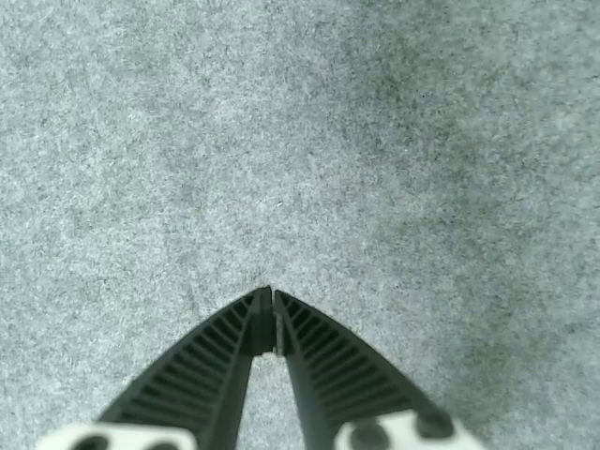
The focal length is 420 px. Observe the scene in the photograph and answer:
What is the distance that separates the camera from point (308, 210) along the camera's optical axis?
0.817ft

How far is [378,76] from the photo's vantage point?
0.24 m

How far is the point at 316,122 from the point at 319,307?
11.0 centimetres

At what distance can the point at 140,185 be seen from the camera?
0.25 m

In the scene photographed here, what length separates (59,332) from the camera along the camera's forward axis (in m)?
0.27

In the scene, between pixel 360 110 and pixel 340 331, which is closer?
pixel 340 331

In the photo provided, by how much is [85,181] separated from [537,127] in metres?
0.26

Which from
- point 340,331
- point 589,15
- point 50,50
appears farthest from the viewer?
point 50,50

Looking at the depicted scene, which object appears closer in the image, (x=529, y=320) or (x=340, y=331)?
(x=340, y=331)

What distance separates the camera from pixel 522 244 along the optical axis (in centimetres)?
24.2

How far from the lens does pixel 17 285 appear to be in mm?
268

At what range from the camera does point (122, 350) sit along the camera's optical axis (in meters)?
0.27

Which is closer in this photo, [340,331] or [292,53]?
[340,331]

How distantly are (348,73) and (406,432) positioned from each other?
8.11 inches

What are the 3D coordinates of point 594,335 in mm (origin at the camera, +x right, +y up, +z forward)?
(171, -63, 245)

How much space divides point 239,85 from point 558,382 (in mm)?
255

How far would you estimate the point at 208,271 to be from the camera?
25.9 cm

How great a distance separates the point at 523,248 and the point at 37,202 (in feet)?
0.95

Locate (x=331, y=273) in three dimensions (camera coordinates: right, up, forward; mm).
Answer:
(19, -29, 253)

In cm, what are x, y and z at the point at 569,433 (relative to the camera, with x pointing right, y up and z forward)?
(16.3, -12.5, 25.3)

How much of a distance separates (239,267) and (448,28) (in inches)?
7.06

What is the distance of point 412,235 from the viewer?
246 millimetres

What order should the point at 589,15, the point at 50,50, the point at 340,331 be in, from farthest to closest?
1. the point at 50,50
2. the point at 589,15
3. the point at 340,331
